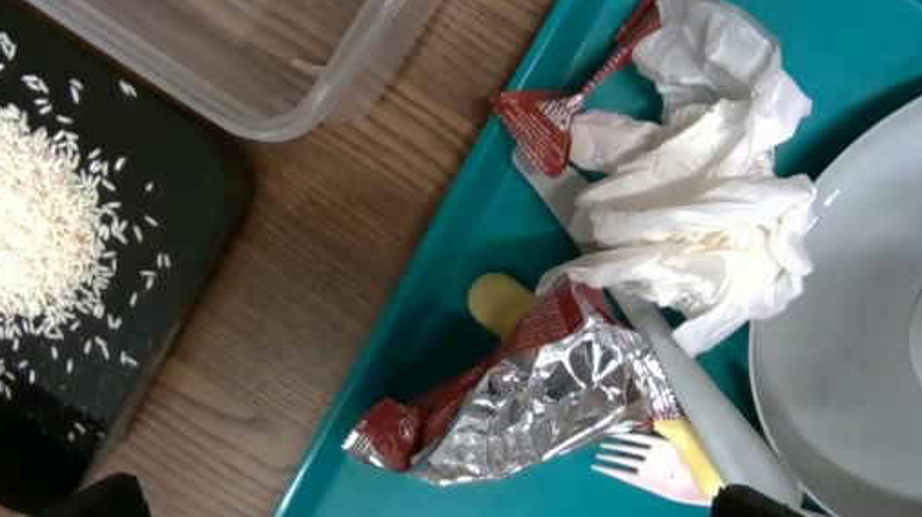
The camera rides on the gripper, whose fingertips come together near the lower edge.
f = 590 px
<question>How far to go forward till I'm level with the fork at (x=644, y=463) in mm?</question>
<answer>Approx. 122 millimeters.</answer>
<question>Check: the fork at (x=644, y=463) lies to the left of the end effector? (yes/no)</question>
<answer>No.</answer>
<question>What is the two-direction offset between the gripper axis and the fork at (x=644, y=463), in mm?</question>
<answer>90 millimeters right, then 99 millimeters down.</answer>
